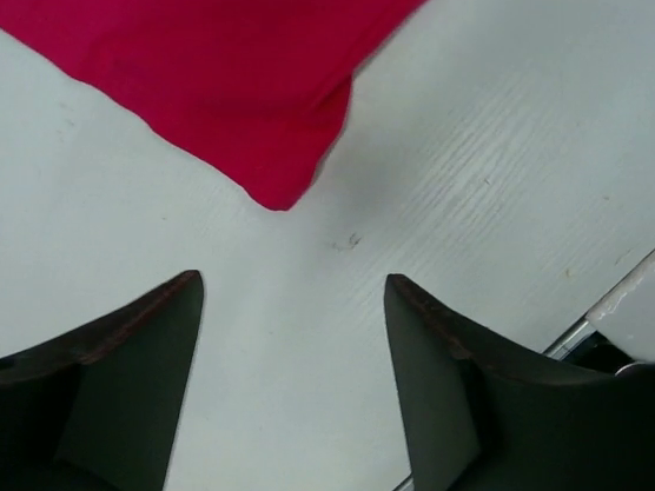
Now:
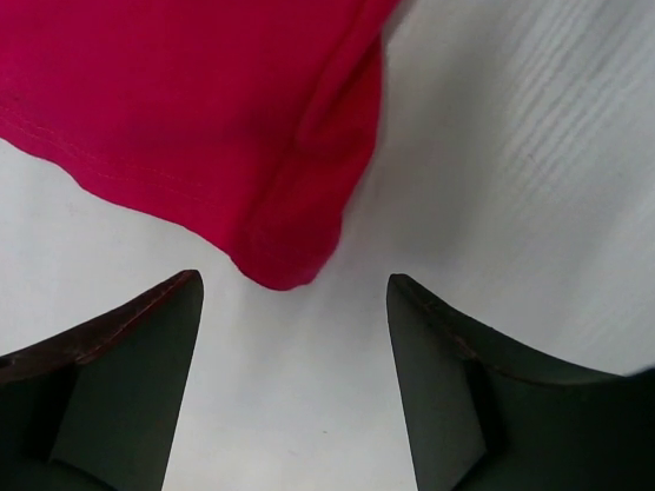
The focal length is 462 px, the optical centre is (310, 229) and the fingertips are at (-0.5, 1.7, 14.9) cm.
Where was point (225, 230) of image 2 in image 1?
[241, 169]
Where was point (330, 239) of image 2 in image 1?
[307, 180]
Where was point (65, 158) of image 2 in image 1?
[149, 111]
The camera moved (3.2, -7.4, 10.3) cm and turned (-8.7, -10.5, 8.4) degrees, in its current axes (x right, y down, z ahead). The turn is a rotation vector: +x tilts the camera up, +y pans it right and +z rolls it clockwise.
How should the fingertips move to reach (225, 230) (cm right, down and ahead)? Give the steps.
Same point in image 1: (241, 169)
Lens distortion: small
With the camera's turn undone = (241, 169) rotated by (8.7, 10.5, -8.4) degrees = (312, 102)
Parallax in y = 102 - 230 = -128 px
Pixels from centre = 102 - 229 = -127 px
Depth = (focal length * move down - pixels from centre * move ahead) / parallax = (462 * (-7.4) - (-127) * 10.3) / (-128) = (-3418.8 - (-1308.1)) / (-128) = -2110.7 / (-128) = 16.5 cm
Right of the camera = (x - centre x) * depth / focal length = (225 - 310) * 16.5 / 462 = -3.0 cm
Down from the camera = (y - centre y) * depth / focal length = (230 - 229) * 16.5 / 462 = 0.0 cm
Offset = (right, down, depth) - fingertips = (-3.0, 0.0, 16.5) - (-0.5, 1.7, 14.9) = (-2.5, -1.7, 1.6) cm
Is that point where the fingertips would close? no
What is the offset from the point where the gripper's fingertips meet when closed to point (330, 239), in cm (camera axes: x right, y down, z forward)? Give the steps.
Same point in image 1: (307, 180)
Lens distortion: small
With the camera's turn undone = (307, 180) rotated by (8.7, 10.5, -8.4) degrees = (381, 101)
Parallax in y = 101 - 239 = -138 px
Pixels from centre = 101 - 229 = -128 px
Depth = (focal length * move down - pixels from centre * move ahead) / parallax = (462 * (-7.4) - (-128) * 10.3) / (-138) = (-3418.8 - (-1318.4)) / (-138) = -2100.4 / (-138) = 15.2 cm
Right of the camera = (x - centre x) * depth / focal length = (330 - 310) * 15.2 / 462 = 0.7 cm
Down from the camera = (y - centre y) * depth / focal length = (239 - 229) * 15.2 / 462 = 0.3 cm
Offset = (right, down, depth) - fingertips = (0.7, 0.3, 15.2) - (-0.5, 1.7, 14.9) = (1.2, -1.4, 0.3) cm
Is that point where the fingertips would close? maybe
